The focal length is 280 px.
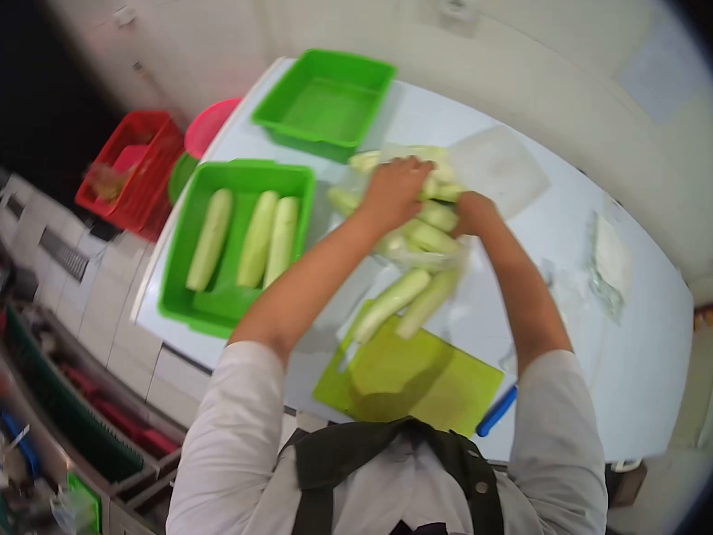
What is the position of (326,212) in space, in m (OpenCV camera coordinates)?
(-0.057, -0.108, 0.545)

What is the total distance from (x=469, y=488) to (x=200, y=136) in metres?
1.139

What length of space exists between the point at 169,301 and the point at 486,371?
1.958 feet

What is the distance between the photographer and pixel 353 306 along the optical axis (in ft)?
1.666

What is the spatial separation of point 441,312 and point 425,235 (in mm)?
144

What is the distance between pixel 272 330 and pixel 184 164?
1.077 m

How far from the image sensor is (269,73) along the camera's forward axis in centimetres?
64.6

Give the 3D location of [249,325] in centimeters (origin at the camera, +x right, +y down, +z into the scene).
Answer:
(-11.7, 6.5, 29.1)

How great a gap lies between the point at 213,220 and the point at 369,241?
0.311 m

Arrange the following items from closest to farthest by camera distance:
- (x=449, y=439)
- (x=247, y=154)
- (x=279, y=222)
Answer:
1. (x=449, y=439)
2. (x=279, y=222)
3. (x=247, y=154)

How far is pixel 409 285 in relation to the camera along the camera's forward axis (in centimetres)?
47.1

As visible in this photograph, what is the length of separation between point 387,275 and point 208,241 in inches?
13.45

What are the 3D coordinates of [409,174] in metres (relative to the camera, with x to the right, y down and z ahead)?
(0.076, -0.130, 0.376)

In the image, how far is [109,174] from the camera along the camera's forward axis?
94.1 centimetres

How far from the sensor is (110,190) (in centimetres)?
93.9

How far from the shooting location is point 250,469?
0.574 feet

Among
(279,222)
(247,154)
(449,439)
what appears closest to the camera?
(449,439)

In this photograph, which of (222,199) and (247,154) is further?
(247,154)

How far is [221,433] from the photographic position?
18.2cm

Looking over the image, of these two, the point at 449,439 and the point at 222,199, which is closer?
the point at 449,439

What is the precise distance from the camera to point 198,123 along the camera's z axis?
0.810 metres

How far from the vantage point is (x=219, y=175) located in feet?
1.575
